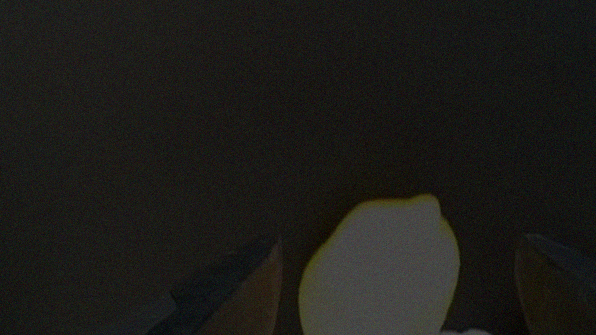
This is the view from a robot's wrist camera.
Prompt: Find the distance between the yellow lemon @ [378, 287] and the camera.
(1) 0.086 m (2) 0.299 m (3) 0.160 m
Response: 3

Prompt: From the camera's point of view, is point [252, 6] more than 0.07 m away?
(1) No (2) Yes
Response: 2

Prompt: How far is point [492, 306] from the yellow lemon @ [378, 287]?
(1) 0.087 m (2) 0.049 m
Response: 1

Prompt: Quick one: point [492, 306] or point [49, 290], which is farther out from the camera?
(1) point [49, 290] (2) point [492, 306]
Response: 2

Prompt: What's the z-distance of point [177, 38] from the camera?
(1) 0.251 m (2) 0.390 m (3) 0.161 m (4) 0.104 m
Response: 3

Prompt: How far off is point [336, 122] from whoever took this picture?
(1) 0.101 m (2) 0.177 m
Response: 2

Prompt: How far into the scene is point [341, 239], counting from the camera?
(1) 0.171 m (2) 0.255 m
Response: 1

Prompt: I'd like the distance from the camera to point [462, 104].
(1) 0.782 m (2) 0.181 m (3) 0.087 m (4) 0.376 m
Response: 2

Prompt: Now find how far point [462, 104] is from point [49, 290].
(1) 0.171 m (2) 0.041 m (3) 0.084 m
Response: 1

